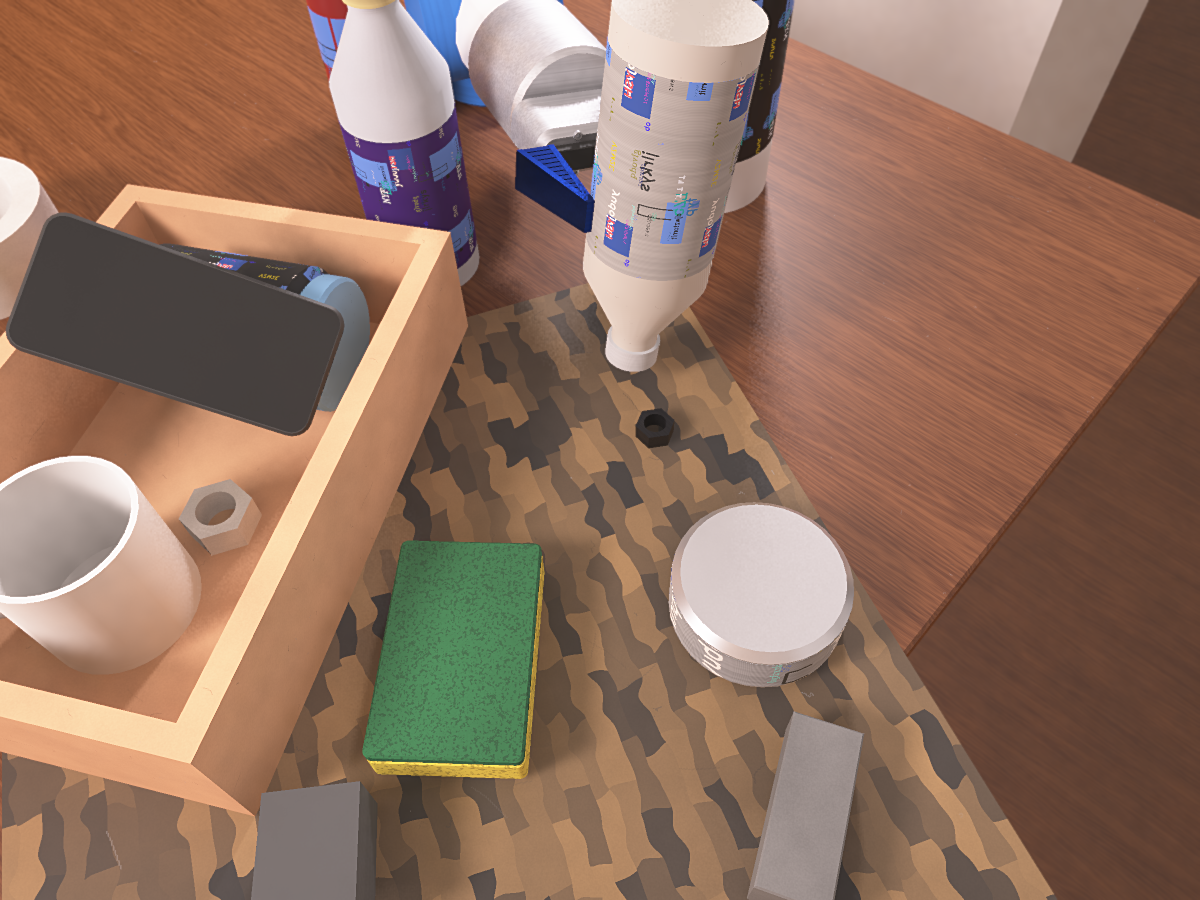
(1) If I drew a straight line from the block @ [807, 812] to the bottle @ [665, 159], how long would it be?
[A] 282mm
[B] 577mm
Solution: [A] 282mm
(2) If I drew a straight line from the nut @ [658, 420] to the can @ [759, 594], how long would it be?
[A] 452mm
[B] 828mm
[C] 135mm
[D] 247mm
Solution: [C] 135mm
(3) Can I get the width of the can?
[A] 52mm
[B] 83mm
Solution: [B] 83mm
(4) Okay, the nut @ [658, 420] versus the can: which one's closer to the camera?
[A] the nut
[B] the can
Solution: [B] the can
